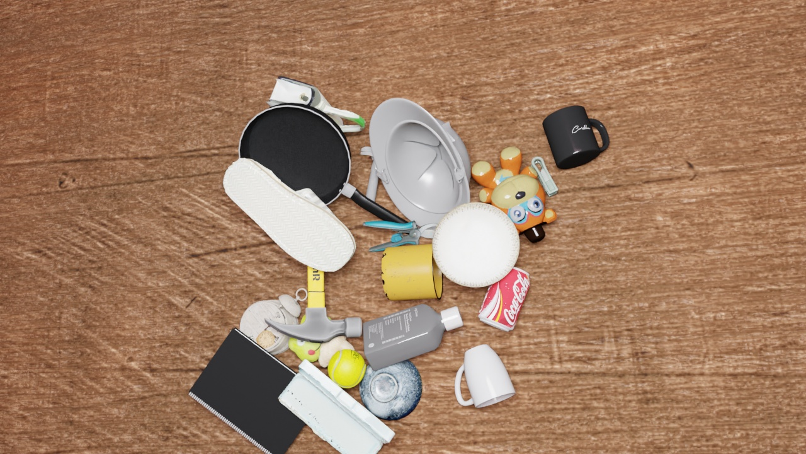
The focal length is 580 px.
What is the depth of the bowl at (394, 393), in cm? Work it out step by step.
Endpoints: (359, 388), (422, 388)
Real size ≈ 11.1 cm
Size in pixels = 422 − 359 = 63 px
Distance = focal length × real size / size in pixels = 580 × 11.1 / 63 = 102.2 cm
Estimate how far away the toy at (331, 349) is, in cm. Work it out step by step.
Endpoints: (289, 349), (354, 348)
Real size ≈ 11.9 cm
Size in pixels = √((354 − 289)² + (349 − 348)²) = 65 px
Distance = focal length × real size / size in pixels = 580 × 11.9 / 65 = 106.2 cm
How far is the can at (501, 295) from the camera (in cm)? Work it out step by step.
Endpoints: (517, 267), (494, 327)
Real size ≈ 11.0 cm
Size in pixels = √((517 − 494)² + (327 − 267)²) = 64 px
Distance = focal length × real size / size in pixels = 580 × 11.0 / 64 = 99.7 cm
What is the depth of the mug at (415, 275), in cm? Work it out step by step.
Endpoints: (381, 274), (442, 274)
Real size ≈ 11.0 cm
Size in pixels = 442 − 381 = 61 px
Distance = focal length × real size / size in pixels = 580 × 11.0 / 61 = 104.6 cm
